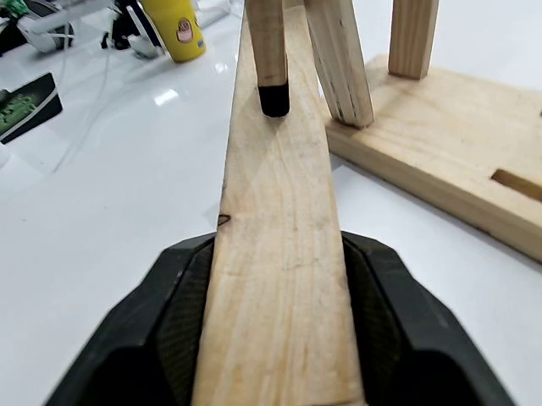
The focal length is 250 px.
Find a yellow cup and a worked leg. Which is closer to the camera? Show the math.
Yellow cup: at (172, 16), depth ≈ 41.8 cm
Worked leg: at (269, 27), depth ≈ 8.5 cm
Compare the depths: 8.5 < 41.8
Closer to the camera: worked leg
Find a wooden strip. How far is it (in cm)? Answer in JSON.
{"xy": [415, 16], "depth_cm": 22.5}
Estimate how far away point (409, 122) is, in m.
0.222
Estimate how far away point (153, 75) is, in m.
0.464
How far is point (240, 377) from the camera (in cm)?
6.3
